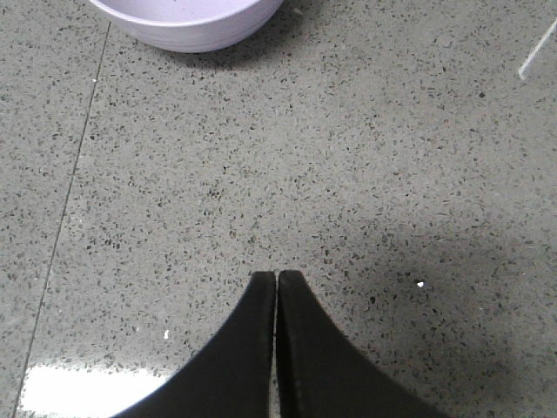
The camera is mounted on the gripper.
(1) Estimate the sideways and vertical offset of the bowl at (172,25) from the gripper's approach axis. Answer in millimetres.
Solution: left: 51 mm, then up: 72 mm
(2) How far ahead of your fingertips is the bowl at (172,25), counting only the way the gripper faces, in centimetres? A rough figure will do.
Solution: 13 cm
